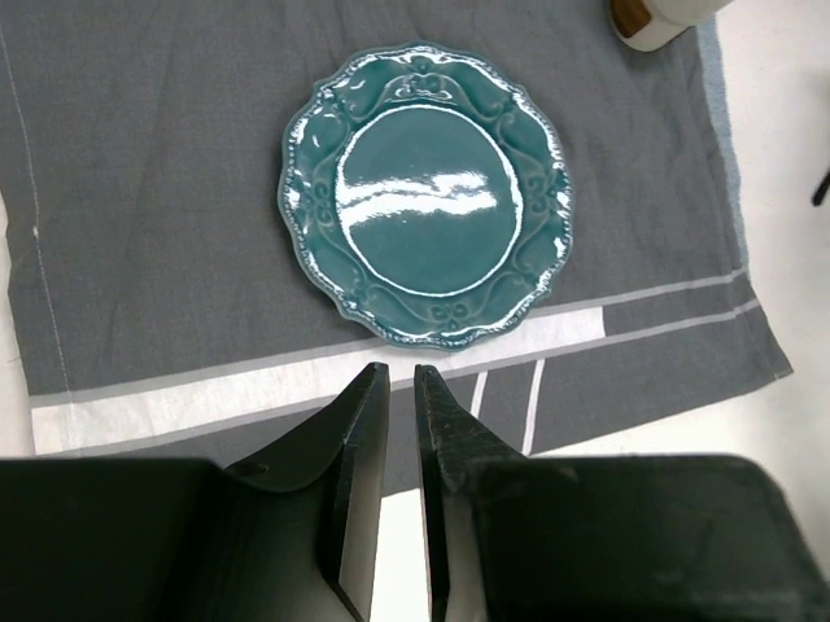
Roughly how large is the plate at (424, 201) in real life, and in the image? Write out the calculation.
True size ~ 20.2 cm
Opposite edges: (373, 50), (478, 337)
Apparent size = sqrt((478 - 373)**2 + (337 - 50)**2) = 306 px
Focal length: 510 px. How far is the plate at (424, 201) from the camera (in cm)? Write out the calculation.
Depth = focal length * true size / apparent size = 510 * 20.2 / 306 = 33.7 cm
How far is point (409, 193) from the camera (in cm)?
34.6
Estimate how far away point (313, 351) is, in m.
0.33
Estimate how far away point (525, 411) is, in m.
0.37
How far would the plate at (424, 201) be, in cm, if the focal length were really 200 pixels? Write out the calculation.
Depth = focal length * true size / apparent size = 200 * 20.2 / 306 = 13.2 cm
